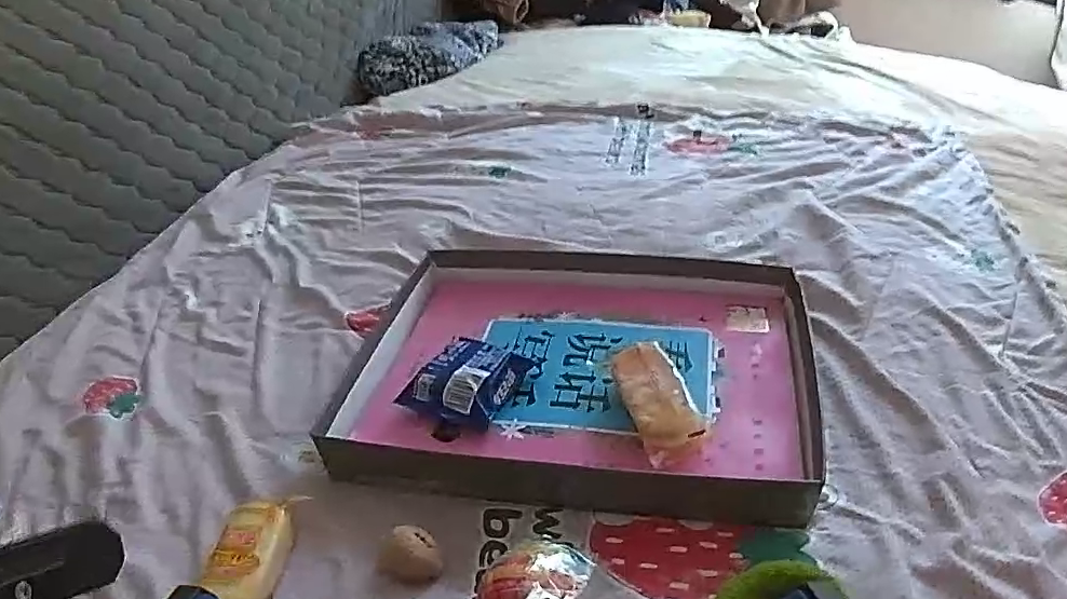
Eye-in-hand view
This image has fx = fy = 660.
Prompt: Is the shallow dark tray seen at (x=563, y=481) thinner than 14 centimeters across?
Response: no

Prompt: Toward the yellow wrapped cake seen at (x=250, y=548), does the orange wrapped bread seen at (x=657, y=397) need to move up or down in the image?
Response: down

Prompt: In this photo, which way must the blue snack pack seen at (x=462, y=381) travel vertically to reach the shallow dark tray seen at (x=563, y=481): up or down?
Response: down

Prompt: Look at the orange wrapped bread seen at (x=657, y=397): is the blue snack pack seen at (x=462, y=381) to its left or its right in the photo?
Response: left

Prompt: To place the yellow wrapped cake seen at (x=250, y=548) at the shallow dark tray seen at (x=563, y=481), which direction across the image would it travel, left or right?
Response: right

